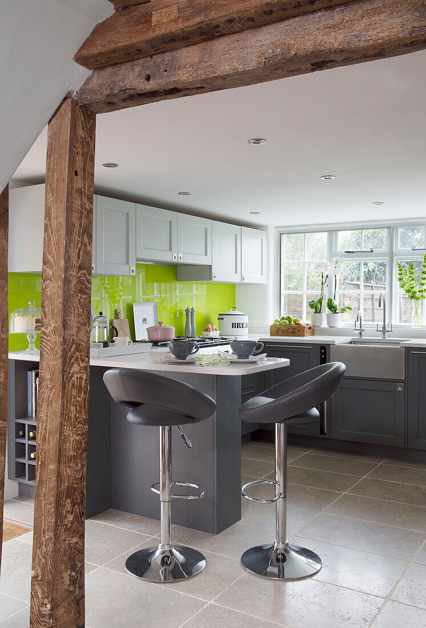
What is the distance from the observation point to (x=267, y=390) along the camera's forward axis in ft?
9.80

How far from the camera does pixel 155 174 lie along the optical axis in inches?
150

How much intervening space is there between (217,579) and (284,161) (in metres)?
2.45

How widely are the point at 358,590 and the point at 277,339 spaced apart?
295 cm

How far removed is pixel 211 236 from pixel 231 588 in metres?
3.36

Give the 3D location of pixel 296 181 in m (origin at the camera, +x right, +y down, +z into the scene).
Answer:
(0.62, -0.98, 3.99)

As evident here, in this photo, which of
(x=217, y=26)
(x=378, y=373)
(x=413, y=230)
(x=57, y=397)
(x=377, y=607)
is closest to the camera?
(x=217, y=26)

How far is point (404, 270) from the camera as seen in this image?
5543mm

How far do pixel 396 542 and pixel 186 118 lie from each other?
2455 mm

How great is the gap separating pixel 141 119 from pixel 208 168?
1.02 m

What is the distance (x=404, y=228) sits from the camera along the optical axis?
5.58 metres

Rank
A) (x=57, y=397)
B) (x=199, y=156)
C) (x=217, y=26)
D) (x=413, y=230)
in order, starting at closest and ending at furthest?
(x=217, y=26), (x=57, y=397), (x=199, y=156), (x=413, y=230)

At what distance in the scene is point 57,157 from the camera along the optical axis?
6.09 feet

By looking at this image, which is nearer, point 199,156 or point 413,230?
point 199,156

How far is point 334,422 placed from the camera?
4.75 meters

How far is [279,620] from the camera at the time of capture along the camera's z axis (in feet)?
7.11

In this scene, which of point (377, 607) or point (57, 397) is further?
point (377, 607)

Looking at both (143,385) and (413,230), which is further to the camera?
(413,230)

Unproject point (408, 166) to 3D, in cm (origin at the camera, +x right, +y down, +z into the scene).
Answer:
(129, -97, 357)

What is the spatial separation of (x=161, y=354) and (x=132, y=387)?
2.65 feet

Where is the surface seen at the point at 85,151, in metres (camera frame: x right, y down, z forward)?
(-0.45, -0.57, 1.90)

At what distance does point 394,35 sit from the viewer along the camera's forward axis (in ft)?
4.53

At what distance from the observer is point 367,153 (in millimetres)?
3277
